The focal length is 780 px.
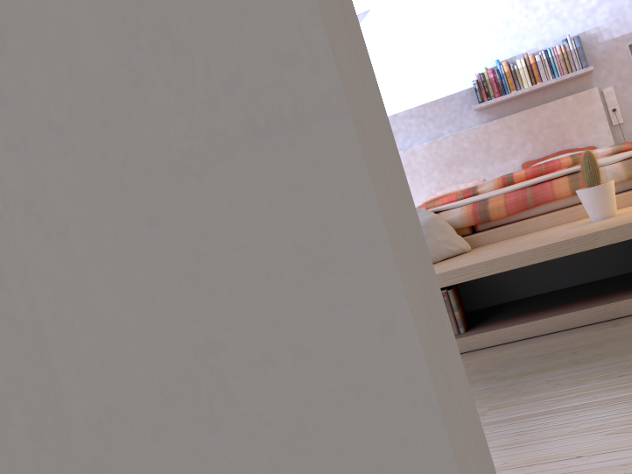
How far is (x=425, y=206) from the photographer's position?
5.42 metres

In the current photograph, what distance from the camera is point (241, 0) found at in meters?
0.92

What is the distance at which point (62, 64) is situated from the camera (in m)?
1.00

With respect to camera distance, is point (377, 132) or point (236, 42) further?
point (377, 132)

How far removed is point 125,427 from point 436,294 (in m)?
0.45

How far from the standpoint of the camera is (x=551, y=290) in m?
3.28

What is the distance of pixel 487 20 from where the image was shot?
6.24m

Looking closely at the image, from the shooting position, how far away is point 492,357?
2675mm

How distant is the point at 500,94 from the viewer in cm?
609

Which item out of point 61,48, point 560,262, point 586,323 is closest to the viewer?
point 61,48

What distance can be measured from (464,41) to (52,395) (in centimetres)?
576

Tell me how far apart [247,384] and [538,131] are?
555cm

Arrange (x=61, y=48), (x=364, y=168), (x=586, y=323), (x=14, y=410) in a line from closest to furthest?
1. (x=364, y=168)
2. (x=61, y=48)
3. (x=14, y=410)
4. (x=586, y=323)

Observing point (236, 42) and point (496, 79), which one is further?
point (496, 79)

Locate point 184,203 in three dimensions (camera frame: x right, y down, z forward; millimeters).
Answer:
(-166, -42, 971)

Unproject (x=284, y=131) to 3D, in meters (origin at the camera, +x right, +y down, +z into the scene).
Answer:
(-0.04, -0.13, 0.92)

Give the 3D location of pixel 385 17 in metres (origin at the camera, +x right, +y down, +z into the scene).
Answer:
(0.58, -1.83, 6.47)

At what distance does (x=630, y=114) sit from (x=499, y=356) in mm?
4015

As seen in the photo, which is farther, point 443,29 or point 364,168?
point 443,29

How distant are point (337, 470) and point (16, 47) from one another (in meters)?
0.69

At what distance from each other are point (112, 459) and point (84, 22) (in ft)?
1.90

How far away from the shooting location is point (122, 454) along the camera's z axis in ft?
3.40

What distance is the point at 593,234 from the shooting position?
2.69 metres
